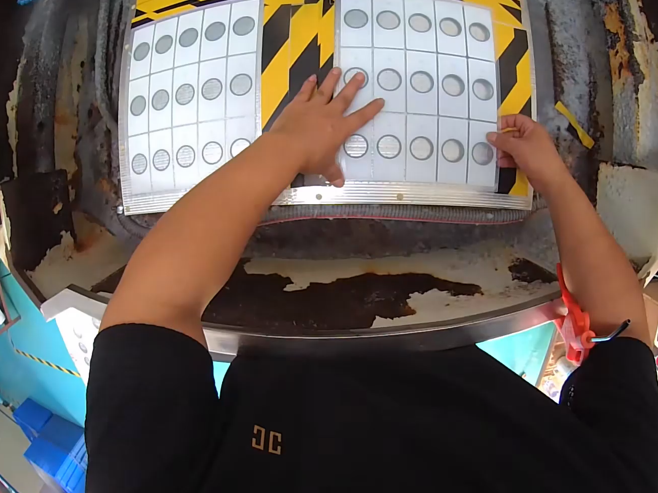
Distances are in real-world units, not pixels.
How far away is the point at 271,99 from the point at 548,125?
0.619 metres

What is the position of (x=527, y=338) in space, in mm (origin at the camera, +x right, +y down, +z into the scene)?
(1031, 477, 1331)

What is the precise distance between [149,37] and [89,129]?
0.386m

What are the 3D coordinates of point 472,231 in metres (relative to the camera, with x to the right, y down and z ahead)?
(0.309, -0.035, 0.623)

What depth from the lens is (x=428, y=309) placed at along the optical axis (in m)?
0.421

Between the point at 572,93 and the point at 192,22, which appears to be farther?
the point at 572,93

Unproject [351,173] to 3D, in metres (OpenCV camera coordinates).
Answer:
(0.031, -0.103, 0.428)

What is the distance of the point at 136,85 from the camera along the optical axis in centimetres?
38.5

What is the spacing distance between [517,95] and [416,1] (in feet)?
0.689

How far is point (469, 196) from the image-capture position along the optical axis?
0.428m

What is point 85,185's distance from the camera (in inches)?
23.75

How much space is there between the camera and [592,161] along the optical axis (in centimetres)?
52.6

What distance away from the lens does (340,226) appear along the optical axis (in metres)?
0.638

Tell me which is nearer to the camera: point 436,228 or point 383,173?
point 383,173

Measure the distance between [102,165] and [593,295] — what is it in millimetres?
963

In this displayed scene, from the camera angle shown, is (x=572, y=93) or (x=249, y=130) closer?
(x=249, y=130)

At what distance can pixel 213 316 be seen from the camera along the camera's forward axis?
1.368 feet

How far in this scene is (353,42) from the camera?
1.213 ft

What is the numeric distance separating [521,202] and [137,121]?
630 millimetres

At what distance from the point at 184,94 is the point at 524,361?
5.999ft

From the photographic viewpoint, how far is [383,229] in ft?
2.095
